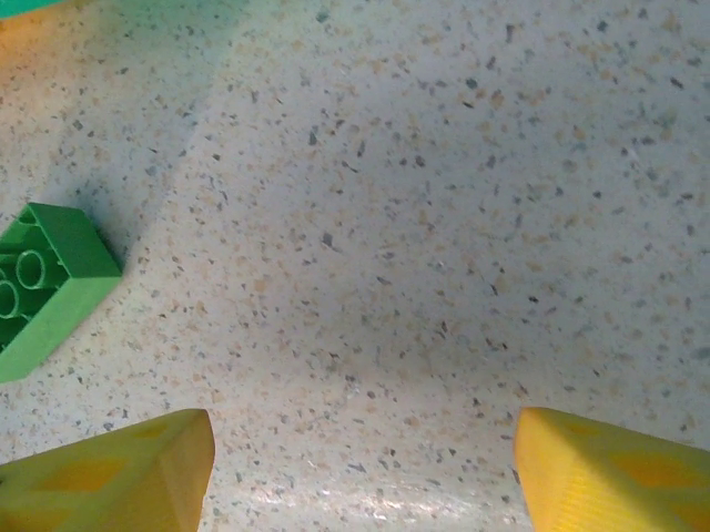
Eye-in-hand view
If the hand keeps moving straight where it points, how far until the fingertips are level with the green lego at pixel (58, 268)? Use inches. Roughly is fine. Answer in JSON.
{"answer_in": 2}

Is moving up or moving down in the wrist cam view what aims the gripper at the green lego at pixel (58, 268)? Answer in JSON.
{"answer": "up"}

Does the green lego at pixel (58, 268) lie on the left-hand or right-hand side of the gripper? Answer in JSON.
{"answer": "left"}

